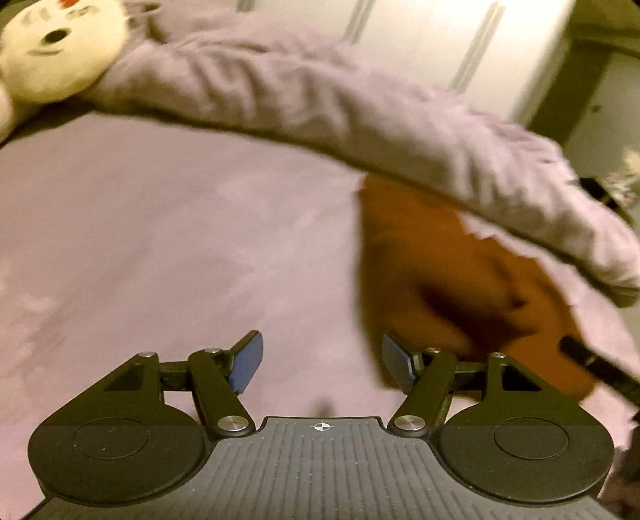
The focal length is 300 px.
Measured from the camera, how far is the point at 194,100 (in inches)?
14.51

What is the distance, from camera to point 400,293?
0.743 ft

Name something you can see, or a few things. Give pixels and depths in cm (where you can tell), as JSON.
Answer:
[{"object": "cream plush toy", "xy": [55, 44]}, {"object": "rolled duvet", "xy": [320, 95], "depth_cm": 39.0}, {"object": "rust-brown cardigan", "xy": [440, 257]}]

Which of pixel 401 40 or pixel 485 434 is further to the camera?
pixel 401 40

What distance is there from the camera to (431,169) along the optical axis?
0.428 metres

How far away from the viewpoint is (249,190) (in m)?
0.327

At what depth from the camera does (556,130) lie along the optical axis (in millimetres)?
2193

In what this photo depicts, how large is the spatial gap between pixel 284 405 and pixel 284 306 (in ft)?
0.271

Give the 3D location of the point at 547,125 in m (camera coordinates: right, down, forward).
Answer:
(2.530, -1.562, 2.357)

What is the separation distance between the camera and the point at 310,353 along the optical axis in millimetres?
216

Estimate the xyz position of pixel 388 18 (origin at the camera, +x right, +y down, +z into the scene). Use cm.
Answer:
(42.9, -157.1, 139.2)

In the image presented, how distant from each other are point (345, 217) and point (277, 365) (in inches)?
8.01

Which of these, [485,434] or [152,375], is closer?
[485,434]

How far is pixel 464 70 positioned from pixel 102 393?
220.6 cm

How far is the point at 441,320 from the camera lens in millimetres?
215

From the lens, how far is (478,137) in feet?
1.383

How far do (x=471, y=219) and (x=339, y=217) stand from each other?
0.810ft

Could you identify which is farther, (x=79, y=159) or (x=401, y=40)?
(x=401, y=40)
